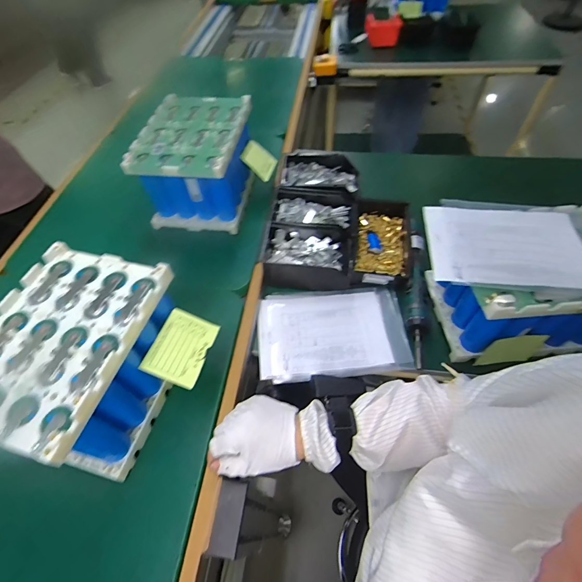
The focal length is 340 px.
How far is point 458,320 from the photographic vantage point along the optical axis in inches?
22.06

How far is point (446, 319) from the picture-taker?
566 mm

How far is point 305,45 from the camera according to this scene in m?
1.229

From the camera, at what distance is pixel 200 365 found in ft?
1.454

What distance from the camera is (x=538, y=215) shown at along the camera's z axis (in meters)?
0.498

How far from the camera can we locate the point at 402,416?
1.319 ft

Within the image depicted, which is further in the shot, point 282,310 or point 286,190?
point 286,190

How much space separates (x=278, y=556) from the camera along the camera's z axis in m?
1.015

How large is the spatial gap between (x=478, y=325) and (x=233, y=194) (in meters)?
0.475

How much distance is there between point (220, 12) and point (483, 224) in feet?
5.627

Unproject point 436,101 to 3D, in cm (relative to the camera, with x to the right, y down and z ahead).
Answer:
(99.7, -130.0, 230.0)

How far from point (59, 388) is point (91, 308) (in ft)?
0.332

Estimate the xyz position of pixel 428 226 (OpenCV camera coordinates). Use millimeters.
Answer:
(207, -97, 506)

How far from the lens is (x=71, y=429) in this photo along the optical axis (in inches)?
12.88

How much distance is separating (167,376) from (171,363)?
0.053 feet

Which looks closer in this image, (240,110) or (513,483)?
(513,483)

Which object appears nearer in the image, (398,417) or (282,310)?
(398,417)

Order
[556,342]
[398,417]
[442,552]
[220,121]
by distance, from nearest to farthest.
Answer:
[442,552] < [398,417] < [556,342] < [220,121]

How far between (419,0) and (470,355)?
1502mm

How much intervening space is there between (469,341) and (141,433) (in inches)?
19.75

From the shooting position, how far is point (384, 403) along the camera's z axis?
42.9cm

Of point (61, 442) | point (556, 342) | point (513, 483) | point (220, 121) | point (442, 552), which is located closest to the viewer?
point (513, 483)

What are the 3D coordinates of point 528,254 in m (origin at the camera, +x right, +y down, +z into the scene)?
(0.328, -0.050, 0.463)
